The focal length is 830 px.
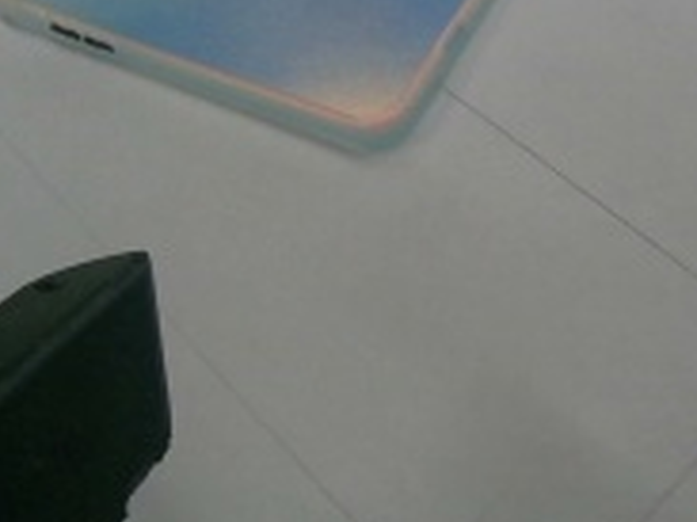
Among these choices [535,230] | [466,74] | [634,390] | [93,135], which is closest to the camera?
[634,390]

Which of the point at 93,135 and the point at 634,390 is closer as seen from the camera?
the point at 634,390

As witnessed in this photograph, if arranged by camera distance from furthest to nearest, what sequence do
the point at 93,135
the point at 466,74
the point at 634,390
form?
the point at 93,135 > the point at 466,74 > the point at 634,390

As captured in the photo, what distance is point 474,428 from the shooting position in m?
0.18

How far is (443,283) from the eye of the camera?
20.0 centimetres

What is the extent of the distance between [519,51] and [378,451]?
11.4 centimetres

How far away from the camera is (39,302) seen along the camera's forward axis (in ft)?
0.28

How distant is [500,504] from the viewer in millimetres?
175

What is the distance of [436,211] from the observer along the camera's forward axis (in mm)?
209

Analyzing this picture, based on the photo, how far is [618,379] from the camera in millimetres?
179

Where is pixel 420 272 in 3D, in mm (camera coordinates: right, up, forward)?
(18, -3, 203)

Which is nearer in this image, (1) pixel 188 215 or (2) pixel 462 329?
(2) pixel 462 329

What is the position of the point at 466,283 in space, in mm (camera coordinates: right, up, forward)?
(29, -5, 198)

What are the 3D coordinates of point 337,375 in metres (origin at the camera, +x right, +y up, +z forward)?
(-0.002, -0.026, 0.197)

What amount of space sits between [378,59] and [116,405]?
166 mm

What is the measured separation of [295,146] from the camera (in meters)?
0.23

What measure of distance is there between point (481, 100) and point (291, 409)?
0.308 ft

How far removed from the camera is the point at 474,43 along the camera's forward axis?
228mm

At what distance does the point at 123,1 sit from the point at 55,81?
0.03 meters

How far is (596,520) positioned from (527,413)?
27 millimetres

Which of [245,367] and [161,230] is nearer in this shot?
[245,367]

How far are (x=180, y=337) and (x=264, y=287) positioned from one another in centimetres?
2.3

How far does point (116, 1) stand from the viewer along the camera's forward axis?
0.860 ft
